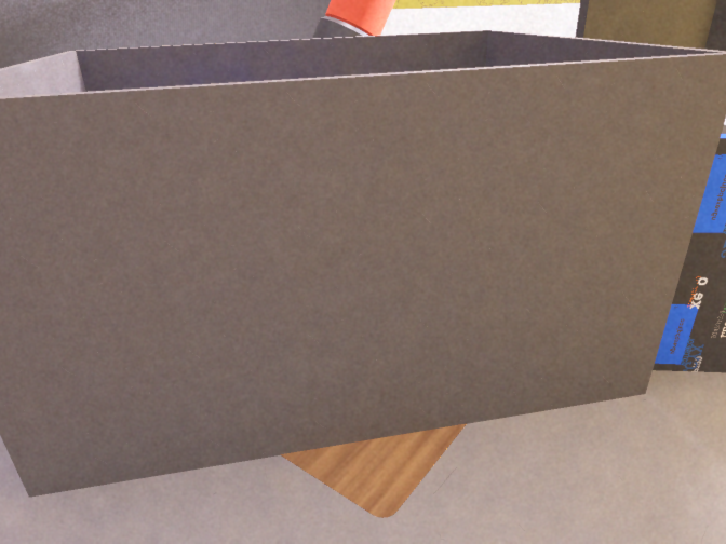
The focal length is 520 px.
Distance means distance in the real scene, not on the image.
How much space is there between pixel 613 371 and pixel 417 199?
0.19m

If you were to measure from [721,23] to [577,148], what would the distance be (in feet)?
1.65

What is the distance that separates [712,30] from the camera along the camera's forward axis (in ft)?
2.02

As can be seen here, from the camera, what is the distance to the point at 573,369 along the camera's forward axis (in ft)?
1.12

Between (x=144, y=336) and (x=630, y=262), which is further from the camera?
(x=630, y=262)

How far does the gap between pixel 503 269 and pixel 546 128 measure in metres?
0.08

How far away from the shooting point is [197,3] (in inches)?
32.10

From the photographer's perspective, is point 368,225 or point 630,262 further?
point 630,262

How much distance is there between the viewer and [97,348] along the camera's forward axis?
264mm

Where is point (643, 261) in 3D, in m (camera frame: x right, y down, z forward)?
(0.166, -0.006, 0.313)

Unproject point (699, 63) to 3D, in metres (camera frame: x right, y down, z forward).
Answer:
(0.167, -0.104, 0.263)

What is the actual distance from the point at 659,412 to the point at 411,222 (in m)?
0.23

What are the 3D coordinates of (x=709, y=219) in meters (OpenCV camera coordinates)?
(0.218, -0.033, 0.333)

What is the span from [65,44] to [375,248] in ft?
2.00

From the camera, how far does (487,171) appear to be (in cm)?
26.5

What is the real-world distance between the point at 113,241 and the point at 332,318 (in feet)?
0.38

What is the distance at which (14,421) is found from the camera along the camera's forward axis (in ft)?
0.90

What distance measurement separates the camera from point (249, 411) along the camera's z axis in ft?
0.99

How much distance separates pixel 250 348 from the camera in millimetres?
283

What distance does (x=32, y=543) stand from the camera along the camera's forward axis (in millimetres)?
272
